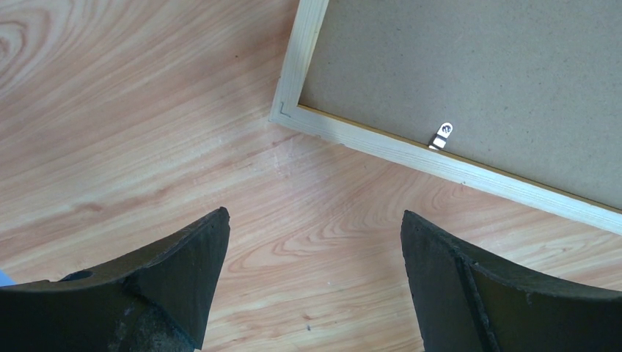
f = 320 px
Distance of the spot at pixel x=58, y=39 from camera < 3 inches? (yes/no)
No

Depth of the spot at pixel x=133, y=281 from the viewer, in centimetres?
7.0 centimetres

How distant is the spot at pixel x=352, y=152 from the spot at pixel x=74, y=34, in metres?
0.183 metres

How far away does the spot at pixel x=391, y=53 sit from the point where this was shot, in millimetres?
189 millimetres

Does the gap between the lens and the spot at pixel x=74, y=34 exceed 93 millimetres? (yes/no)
Yes

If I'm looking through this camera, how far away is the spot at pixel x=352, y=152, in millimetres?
218 millimetres

